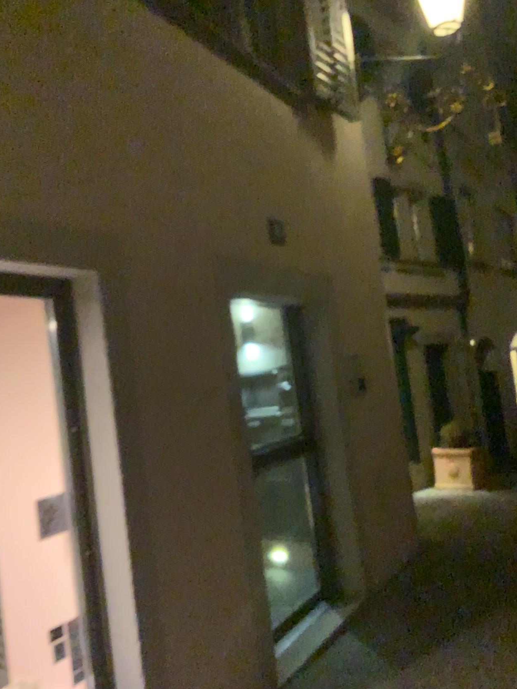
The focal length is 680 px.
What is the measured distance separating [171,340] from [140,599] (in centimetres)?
109

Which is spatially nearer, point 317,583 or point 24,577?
point 24,577

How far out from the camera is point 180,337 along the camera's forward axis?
311 cm

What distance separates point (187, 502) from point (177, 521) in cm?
11

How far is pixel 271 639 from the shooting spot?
380 centimetres

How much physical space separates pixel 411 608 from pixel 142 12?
3859 mm

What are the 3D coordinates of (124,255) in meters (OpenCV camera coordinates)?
(-0.56, -0.37, 2.81)

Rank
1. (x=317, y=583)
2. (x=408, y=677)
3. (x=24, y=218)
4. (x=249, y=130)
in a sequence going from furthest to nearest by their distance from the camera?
(x=317, y=583)
(x=249, y=130)
(x=408, y=677)
(x=24, y=218)

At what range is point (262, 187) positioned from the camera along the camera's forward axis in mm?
4069

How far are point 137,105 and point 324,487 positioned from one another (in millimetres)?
2894

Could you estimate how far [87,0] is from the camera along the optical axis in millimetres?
2797

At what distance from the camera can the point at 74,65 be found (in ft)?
8.77

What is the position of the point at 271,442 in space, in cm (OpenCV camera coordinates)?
(9, 69, 473)

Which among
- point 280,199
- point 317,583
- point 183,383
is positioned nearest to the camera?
point 183,383

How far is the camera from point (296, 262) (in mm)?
4370

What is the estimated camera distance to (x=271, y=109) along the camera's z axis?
4339 millimetres

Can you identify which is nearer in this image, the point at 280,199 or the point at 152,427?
the point at 152,427

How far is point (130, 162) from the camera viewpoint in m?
2.93

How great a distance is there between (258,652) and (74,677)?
3.12 feet

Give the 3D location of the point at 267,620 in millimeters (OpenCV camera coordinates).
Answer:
(52, 1477, 3624)

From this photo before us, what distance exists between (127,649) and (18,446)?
92cm

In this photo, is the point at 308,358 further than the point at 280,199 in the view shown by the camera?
Yes

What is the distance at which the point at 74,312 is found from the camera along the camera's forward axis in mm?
2725
